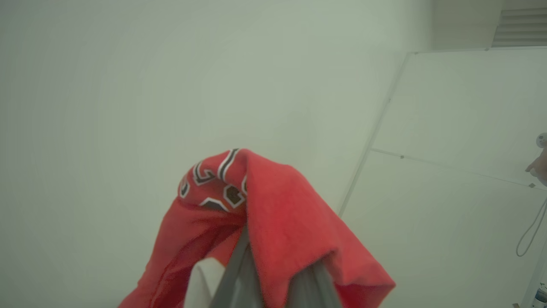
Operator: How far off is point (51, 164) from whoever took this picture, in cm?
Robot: 34.0 cm
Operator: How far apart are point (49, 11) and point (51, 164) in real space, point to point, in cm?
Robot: 23.2 cm
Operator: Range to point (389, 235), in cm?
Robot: 91.8 cm
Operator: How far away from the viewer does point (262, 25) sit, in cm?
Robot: 50.2 cm
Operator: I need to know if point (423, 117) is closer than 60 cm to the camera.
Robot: No
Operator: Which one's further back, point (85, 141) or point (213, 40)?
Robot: Point (213, 40)
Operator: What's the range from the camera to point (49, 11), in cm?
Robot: 28.0 cm
